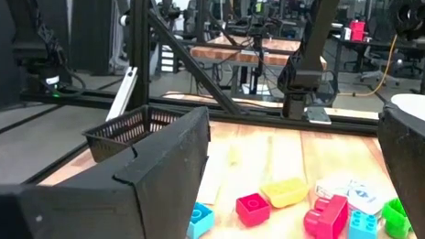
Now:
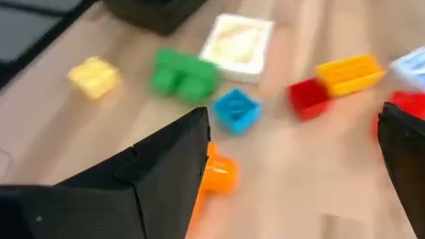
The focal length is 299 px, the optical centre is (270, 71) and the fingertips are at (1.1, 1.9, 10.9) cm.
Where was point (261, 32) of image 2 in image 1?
[218, 167]
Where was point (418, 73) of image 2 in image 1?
[336, 187]
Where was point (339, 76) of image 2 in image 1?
[277, 191]
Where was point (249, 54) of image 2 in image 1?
[207, 181]
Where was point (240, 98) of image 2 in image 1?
[198, 208]
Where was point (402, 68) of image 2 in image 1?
[324, 184]
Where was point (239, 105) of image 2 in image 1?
[197, 213]
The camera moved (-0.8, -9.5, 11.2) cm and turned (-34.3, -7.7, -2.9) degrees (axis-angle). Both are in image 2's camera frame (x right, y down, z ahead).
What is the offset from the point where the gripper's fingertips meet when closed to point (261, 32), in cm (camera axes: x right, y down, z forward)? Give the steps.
In image 1: (218, 167)
Lens distortion: small
Corrected for the turn = (218, 167) rotated by (34.3, 7.7, 2.9) degrees = (260, -20)
Parallax in y = -20 − 32 = -52 px
Pixels from centre = -20 − 71 = -91 px
Depth = (focal length × move down − pixels from centre × move ahead) ÷ parallax = (299 × (-9.5) − (-91) × 11.2) ÷ (-52) = (-2840.5 − (-1019.2)) ÷ (-52) = -1821.3 ÷ (-52) = 35.0 cm
Right of the camera = (x − centre x) × depth ÷ focal length = (261 − 270) × 35.0 ÷ 299 = -1.1 cm
Down from the camera = (y − centre y) × depth ÷ focal length = (32 − 71) × 35.0 ÷ 299 = -4.6 cm
Offset = (right, down, depth) − fingertips = (-1.1, -4.6, 35.0) − (1.1, 1.9, 10.9) = (-2.2, -6.5, 24.1) cm
If I closed now, would that point be between the fingertips? no
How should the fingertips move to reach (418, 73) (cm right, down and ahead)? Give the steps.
In image 1: (336, 187)
Lens distortion: small
Corrected for the turn = (336, 187) rotated by (34.3, 7.7, 2.9) degrees = (375, 6)
Parallax in y = 6 − 73 = -67 px
Pixels from centre = 6 − 71 = -65 px
Depth = (focal length × move down − pixels from centre × move ahead) ÷ parallax = (299 × (-9.5) − (-65) × 11.2) ÷ (-67) = (-2840.5 − (-728)) ÷ (-67) = -2112.5 ÷ (-67) = 31.5 cm
Right of the camera = (x − centre x) × depth ÷ focal length = (418 − 270) × 31.5 ÷ 299 = 15.6 cm
Down from the camera = (y − centre y) × depth ÷ focal length = (73 − 71) × 31.5 ÷ 299 = 0.2 cm
Offset = (right, down, depth) − fingertips = (15.6, 0.2, 31.5) − (1.1, 1.9, 10.9) = (14.5, -1.7, 20.6) cm
If I closed now, would that point be between the fingertips? no
